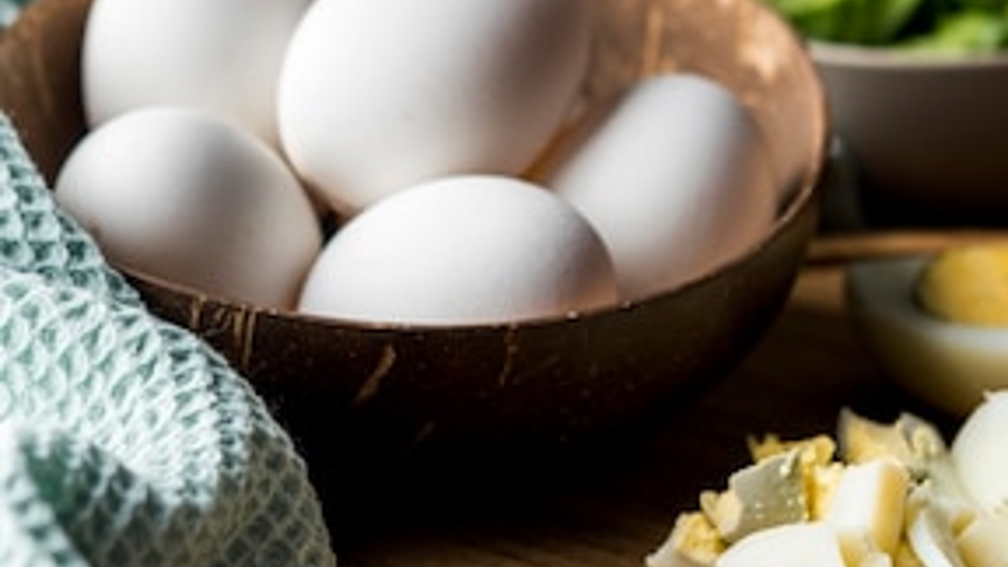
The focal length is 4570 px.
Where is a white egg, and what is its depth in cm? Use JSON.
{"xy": [463, 257], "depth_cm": 81.5}
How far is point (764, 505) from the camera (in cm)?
81.7
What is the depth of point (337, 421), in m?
0.816
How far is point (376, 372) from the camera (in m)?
0.809
